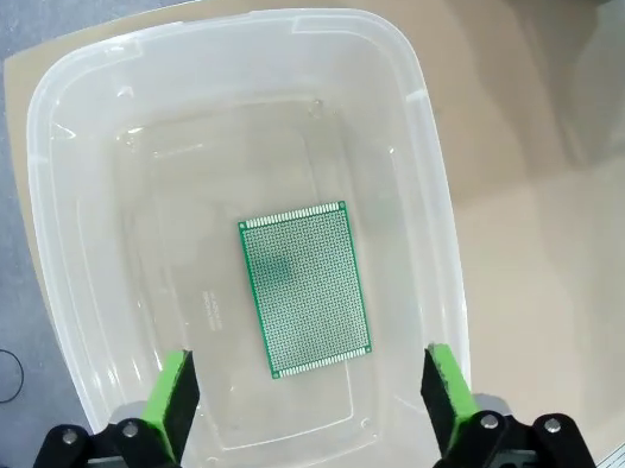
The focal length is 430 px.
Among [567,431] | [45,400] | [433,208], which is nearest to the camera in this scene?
[567,431]

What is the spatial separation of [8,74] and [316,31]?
0.237 meters

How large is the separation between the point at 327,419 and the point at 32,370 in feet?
3.917

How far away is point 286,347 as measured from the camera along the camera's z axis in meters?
0.309

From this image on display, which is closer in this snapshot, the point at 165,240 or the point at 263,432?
the point at 165,240

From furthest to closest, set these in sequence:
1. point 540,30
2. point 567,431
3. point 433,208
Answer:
point 540,30, point 433,208, point 567,431

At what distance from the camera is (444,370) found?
0.123 m

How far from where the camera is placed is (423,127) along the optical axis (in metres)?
0.220

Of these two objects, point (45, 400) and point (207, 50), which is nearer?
point (207, 50)

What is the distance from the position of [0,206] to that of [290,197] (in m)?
1.152

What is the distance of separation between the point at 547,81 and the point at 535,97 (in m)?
0.027

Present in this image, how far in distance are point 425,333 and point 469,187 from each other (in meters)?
0.140

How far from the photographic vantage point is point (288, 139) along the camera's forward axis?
30.0cm

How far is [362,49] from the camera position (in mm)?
222

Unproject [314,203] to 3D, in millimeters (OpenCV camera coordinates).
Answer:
(1, -22, 308)

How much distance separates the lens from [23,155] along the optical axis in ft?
0.850

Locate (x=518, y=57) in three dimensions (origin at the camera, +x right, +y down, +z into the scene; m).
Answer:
(0.191, -0.162, 0.342)

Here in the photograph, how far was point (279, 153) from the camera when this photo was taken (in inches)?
11.80

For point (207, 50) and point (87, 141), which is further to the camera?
point (87, 141)

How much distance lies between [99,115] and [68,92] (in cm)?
5.8

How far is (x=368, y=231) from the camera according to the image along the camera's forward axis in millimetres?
314

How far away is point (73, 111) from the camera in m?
0.200

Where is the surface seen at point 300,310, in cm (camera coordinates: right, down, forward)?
(-0.9, 5.6, 30.9)
